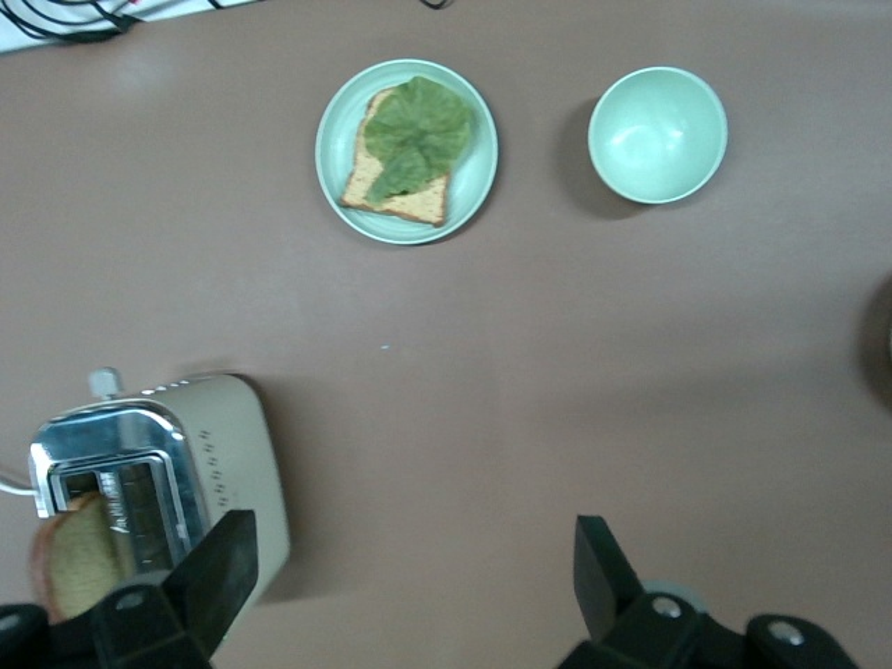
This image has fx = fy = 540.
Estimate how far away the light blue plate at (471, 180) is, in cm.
59.0
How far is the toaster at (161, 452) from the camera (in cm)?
50.5
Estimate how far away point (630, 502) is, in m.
0.621
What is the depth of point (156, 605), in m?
0.104
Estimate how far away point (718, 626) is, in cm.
10.6
